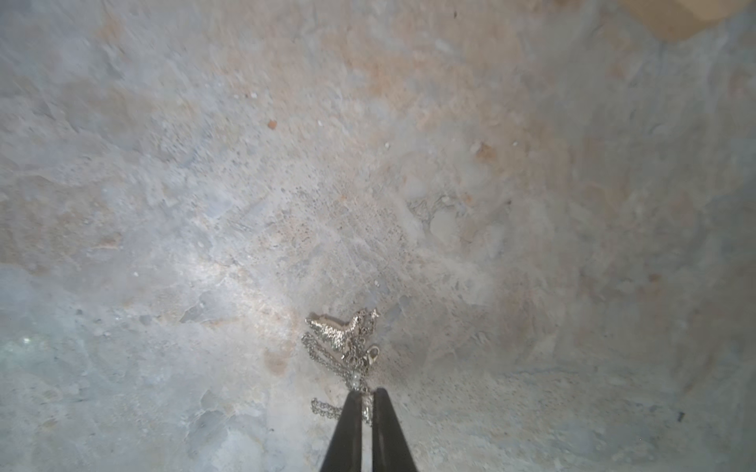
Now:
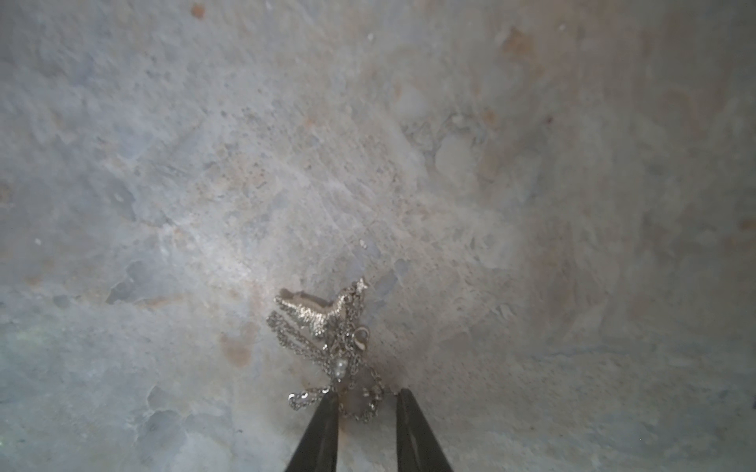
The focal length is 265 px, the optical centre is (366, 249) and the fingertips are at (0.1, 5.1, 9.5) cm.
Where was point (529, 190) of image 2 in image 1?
[496, 249]
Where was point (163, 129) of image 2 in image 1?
[239, 198]
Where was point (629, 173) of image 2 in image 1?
[566, 239]
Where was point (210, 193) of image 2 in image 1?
[268, 243]
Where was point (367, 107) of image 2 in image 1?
[383, 189]
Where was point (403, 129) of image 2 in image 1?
[407, 205]
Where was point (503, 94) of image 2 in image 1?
[476, 184]
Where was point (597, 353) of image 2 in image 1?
[553, 372]
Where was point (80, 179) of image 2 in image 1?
[174, 230]
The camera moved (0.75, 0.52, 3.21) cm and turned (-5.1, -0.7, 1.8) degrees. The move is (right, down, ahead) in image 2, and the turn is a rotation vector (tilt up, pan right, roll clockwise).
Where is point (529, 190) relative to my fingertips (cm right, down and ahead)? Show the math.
Match in image 1: (496, 249)
Lens distortion: small, but non-square pixels can throw off triangulation
Depth ≈ 8.4 cm
Right of the camera = (x - centre x) × depth / focal length = (529 - 366) × 8.4 / 265 = 5.2 cm
Down from the camera = (y - centre y) × depth / focal length = (190 - 249) × 8.4 / 265 = -1.9 cm
Offset = (right, down, depth) - fingertips = (5.2, -1.9, 8.4) - (0.1, 5.1, 9.5) = (5.1, -7.0, -1.1) cm
Is that point where the fingertips would close? no
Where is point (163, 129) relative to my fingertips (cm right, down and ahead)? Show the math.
Match in image 1: (239, 198)
Lens distortion: small
Corrected for the turn = (239, 198) rotated by (5.1, 0.7, -1.8) degrees = (238, 177)
Parallax in x = 238 - 163 = 75 px
Pixels from centre = 238 - 366 = -128 px
Depth = (focal length × move right - pixels from centre × move ahead) / parallax = (265 × 0.75 - (-128) × 3.21) / 75 = (198.75 - (-410.88)) / 75 = 609.63 / 75 = 8.1 cm
Right of the camera ≈ -6.2 cm
Down from the camera ≈ -3.5 cm
Offset = (right, down, depth) - fingertips = (-6.2, -3.5, 8.1) - (0.1, 5.1, 9.5) = (-6.3, -8.6, -1.4) cm
Is that point where the fingertips would close? no
